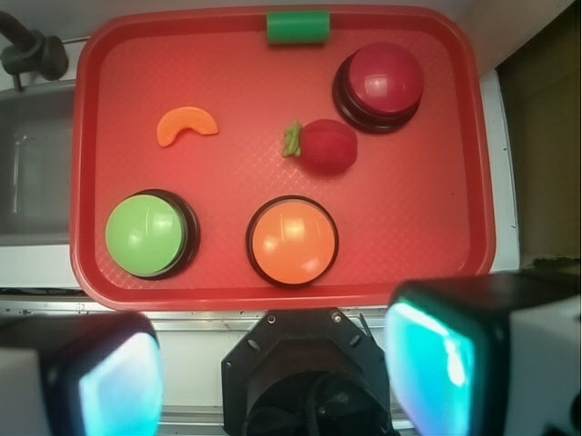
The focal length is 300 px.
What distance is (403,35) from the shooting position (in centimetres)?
31.5

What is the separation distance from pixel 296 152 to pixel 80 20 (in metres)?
0.269

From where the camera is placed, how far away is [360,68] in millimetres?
276

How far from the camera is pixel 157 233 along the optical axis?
257 millimetres

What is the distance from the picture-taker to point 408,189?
0.302m

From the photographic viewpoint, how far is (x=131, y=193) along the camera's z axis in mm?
295

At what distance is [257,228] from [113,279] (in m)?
0.156

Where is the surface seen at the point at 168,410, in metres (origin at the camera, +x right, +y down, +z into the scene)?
(-0.105, 0.183, 0.280)

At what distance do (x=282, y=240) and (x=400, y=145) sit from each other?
163 mm

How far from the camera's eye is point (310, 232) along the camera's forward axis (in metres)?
0.256

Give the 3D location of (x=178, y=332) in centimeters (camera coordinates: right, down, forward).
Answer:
(-9.5, 10.8, 28.8)

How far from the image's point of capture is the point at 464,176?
30.5 centimetres

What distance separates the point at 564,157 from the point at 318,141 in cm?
24.6

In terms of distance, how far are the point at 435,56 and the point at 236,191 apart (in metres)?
0.262

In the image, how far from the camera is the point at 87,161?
28.9 cm

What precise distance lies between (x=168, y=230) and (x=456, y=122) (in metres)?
0.311

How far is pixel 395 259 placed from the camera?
29.6cm

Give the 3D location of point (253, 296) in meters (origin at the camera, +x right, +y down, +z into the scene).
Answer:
(-0.022, 0.069, 0.281)
